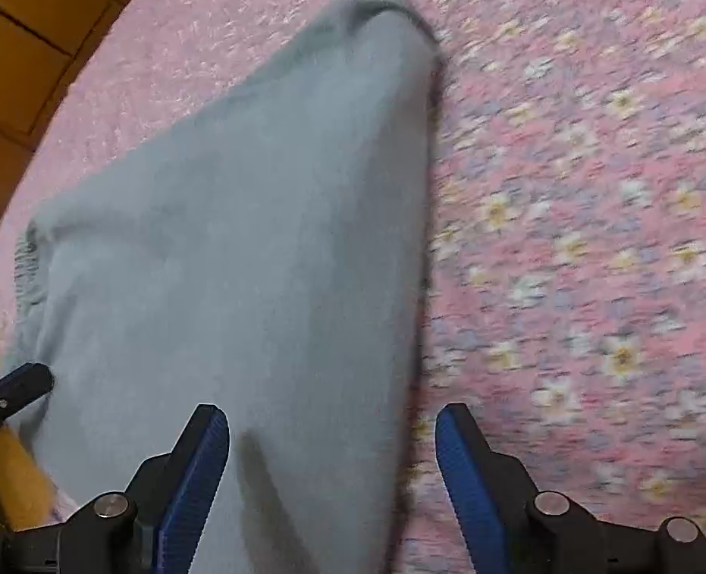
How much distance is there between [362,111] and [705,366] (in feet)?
0.37

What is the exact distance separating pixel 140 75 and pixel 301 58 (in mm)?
209

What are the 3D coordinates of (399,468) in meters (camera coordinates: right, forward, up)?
(0.012, 0.109, -0.045)

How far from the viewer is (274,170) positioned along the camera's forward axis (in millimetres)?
153

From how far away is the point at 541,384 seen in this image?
0.09 metres

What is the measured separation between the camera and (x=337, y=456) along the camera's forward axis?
11.2 cm

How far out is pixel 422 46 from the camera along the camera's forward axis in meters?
0.13

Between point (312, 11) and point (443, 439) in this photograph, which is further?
point (312, 11)

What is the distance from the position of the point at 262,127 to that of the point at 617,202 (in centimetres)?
12.7

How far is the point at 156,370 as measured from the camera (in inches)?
6.44

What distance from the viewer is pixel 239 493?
0.403 ft

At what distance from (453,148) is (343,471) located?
9.0 centimetres

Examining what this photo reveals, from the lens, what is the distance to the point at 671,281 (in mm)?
79

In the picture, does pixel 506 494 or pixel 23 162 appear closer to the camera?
pixel 506 494

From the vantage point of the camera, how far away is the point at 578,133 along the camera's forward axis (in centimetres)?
9.8

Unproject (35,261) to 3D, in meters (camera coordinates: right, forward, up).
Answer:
(-0.228, 0.280, 0.019)

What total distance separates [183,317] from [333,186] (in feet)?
0.24

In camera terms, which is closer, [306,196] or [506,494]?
[506,494]

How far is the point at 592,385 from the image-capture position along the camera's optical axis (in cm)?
8.5

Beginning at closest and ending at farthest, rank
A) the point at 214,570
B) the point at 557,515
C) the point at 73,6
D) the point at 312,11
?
the point at 557,515
the point at 214,570
the point at 312,11
the point at 73,6

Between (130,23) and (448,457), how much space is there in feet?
1.99

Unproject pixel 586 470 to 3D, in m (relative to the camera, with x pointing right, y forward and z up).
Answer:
(0.048, 0.081, -0.037)

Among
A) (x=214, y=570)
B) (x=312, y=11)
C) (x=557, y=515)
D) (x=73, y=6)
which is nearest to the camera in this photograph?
(x=557, y=515)
